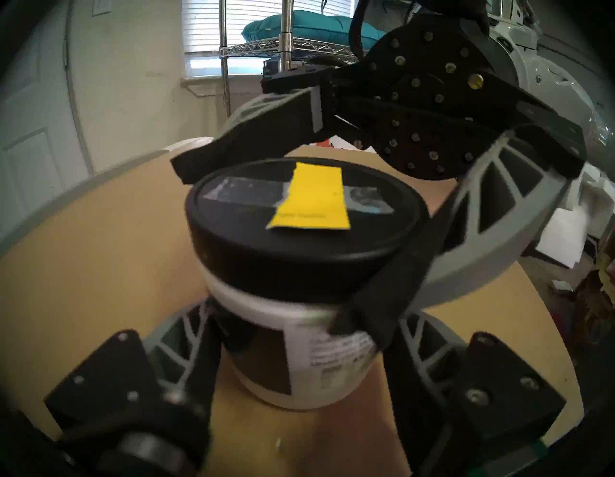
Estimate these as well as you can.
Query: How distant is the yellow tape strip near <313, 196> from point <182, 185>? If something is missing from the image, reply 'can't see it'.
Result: 9.4 in
